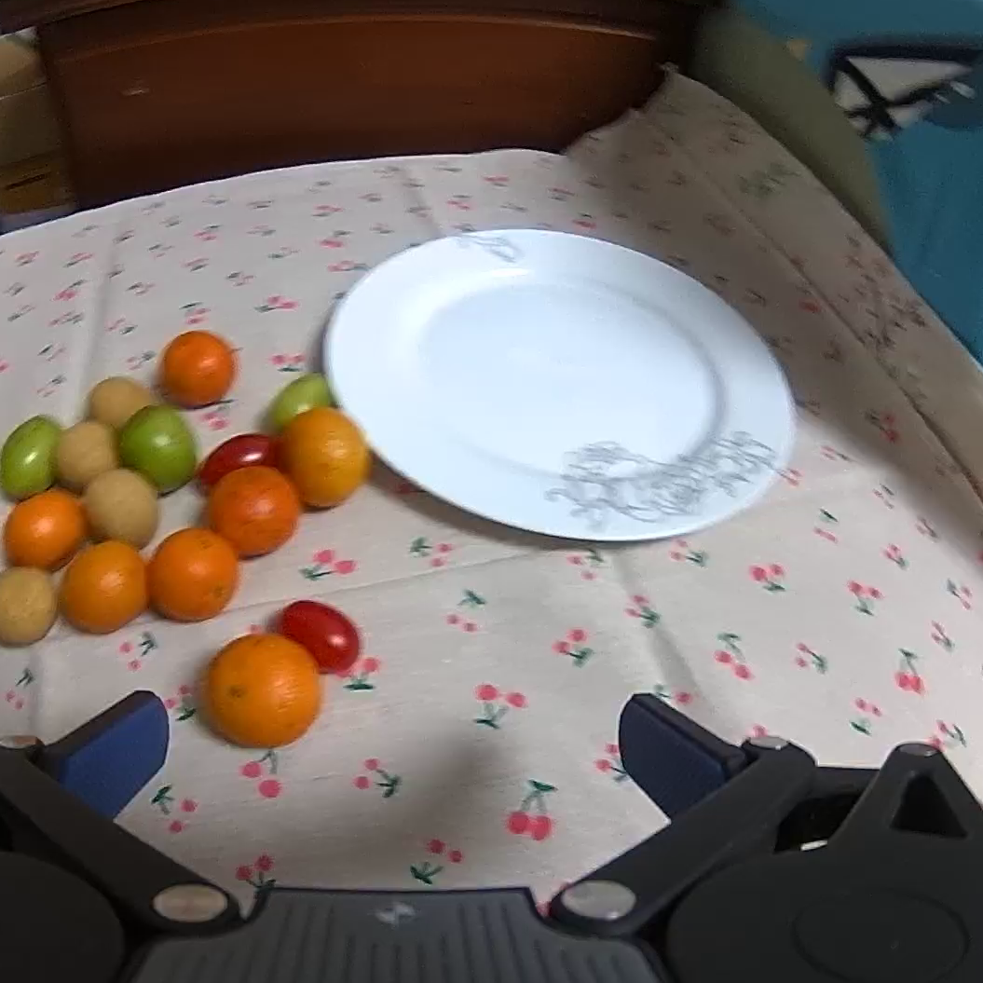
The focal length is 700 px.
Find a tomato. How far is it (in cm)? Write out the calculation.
Location: (320, 634)
Opposite edges: (291, 603), (354, 664)
Apparent size = √((354 - 291)² + (664 - 603)²) = 88 px
Actual size ≈ 2.7 cm
Distance from the camera = focal length × actual size / apparent size = 700 × 2.7 / 88 = 21.5 cm
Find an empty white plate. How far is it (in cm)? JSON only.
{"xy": [552, 283], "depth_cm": 33.5}
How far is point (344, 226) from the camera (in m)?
0.37
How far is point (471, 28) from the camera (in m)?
0.37
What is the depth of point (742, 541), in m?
0.24
